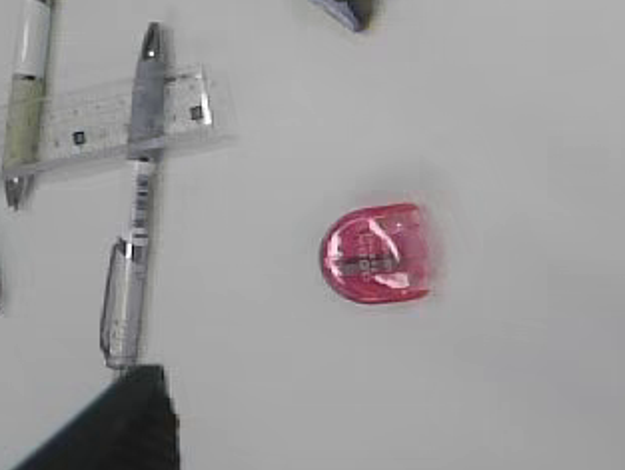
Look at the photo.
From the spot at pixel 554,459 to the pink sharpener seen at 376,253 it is 10.2 centimeters.
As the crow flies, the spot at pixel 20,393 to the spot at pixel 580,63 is 26.5 centimeters.
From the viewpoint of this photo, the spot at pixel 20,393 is 42.9 centimeters away.
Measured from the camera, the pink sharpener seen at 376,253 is 36.6 centimeters away.
